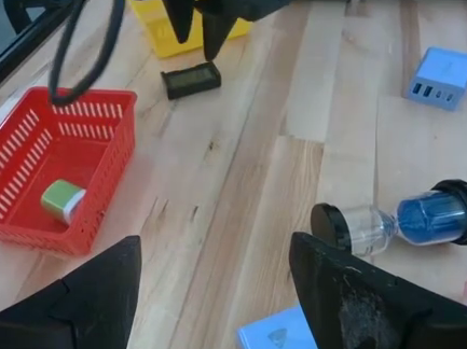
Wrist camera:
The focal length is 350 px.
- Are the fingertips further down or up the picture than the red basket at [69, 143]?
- The fingertips are further down in the picture.
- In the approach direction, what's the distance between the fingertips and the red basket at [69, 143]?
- 258 millimetres.
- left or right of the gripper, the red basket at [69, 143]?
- It's left for the red basket at [69, 143].
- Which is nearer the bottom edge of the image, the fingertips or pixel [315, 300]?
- Pixel [315, 300] is nearer the bottom of the image than the fingertips.
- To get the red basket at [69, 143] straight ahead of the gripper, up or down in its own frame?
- It's down.
